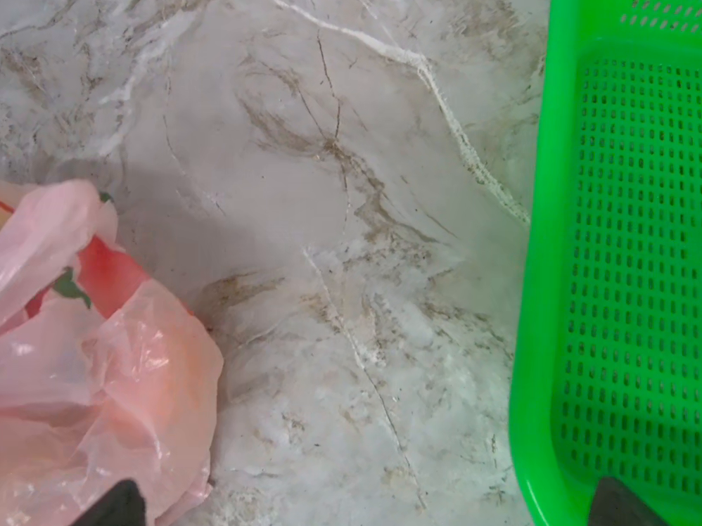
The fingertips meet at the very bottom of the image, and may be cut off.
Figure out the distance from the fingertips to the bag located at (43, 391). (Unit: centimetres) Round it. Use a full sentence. From the end effector fingertips to the bag it is 18 cm.
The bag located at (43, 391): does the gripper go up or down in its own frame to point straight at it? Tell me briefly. It's down.
